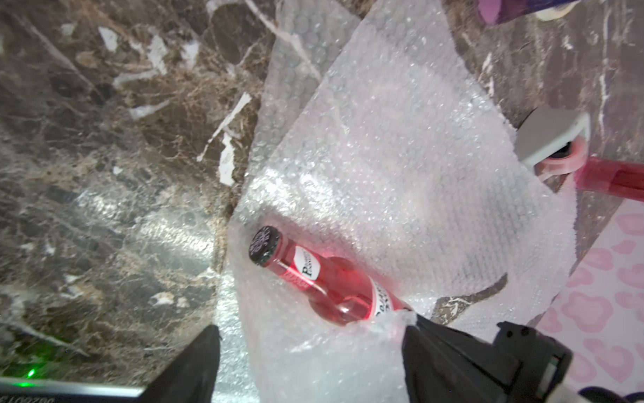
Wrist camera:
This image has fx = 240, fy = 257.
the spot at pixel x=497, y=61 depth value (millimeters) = 265
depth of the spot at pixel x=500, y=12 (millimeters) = 221
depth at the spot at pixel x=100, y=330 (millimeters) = 160
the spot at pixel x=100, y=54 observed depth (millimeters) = 122
